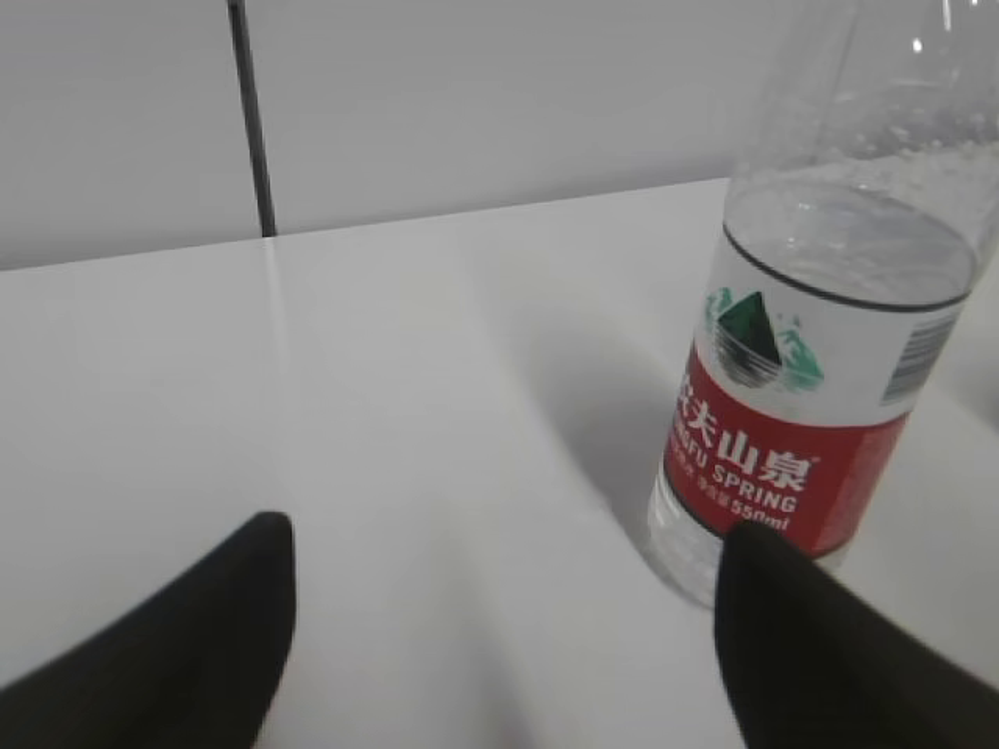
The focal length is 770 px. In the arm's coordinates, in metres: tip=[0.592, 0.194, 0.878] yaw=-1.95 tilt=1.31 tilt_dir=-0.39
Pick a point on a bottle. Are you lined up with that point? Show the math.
Bottle: at (854, 248)
Spot straight below the gripper: below the image
Offset right in the image ≈ 0.074 m
Offset up in the image ≈ 0.070 m
Image right, in the arm's axes = (cos(yaw), sin(yaw)) = (cos(-1.95), sin(-1.95)) = (-0.370, -0.929)
Image up, in the arm's axes = (-sin(yaw), cos(yaw)) = (0.929, -0.370)
Move = offset right × image right + offset up × image up = 0.074 × (-0.370, -0.929) + 0.070 × (0.929, -0.370) = (0.038, -0.095) m
Goal = tip + move = (0.592, 0.194) + (0.038, -0.095) = (0.630, 0.099) m
Length of the move = √(0.038² + (-0.095)²) = 0.102 m
Lined up (within 0.02 m)? 0.102 ≥ 0.02, so no
